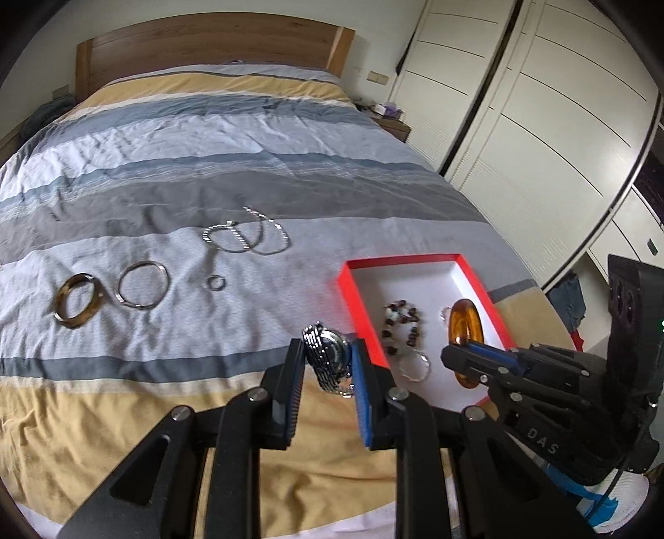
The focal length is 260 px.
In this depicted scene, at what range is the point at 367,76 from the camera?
4.782 ft

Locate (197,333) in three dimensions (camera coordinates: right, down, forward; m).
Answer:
(-0.132, 0.055, 0.229)

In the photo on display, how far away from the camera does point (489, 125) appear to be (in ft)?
3.278

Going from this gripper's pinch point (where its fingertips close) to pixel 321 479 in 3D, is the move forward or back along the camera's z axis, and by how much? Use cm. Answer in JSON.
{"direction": "forward", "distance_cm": 4.0}

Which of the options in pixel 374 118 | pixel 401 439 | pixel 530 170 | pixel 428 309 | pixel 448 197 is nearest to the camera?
pixel 401 439

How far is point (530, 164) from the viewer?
843 mm

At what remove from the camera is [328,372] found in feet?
0.391

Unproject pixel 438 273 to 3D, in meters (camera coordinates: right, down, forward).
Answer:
(0.169, -0.008, 0.370)

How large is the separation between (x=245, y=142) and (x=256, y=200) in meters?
0.265

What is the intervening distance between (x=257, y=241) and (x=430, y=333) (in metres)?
0.252

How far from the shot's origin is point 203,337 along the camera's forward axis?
228 millimetres

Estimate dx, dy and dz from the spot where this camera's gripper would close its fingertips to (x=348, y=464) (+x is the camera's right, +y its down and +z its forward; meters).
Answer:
(0.018, 0.131, 0.055)

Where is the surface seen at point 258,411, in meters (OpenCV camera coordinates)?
(-0.023, 0.043, 0.073)

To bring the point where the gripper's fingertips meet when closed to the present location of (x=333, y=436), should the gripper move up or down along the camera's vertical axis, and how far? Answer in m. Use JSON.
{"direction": "down", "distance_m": 0.106}

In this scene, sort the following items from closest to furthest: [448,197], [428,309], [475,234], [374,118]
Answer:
1. [428,309]
2. [475,234]
3. [448,197]
4. [374,118]

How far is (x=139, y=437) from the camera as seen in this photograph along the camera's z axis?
0.141 m

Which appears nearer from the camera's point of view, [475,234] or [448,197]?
[475,234]

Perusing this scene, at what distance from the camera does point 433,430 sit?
0.061 metres

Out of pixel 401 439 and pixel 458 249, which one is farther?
pixel 458 249

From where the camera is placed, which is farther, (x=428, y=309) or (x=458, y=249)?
(x=458, y=249)

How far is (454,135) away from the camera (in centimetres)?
123.0

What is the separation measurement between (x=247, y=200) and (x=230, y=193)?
0.037 meters

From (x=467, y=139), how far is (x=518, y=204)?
505 mm

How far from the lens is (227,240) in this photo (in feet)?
1.024

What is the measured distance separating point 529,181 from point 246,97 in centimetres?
134.0

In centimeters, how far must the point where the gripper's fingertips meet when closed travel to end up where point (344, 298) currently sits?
16.3

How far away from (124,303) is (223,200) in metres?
0.218
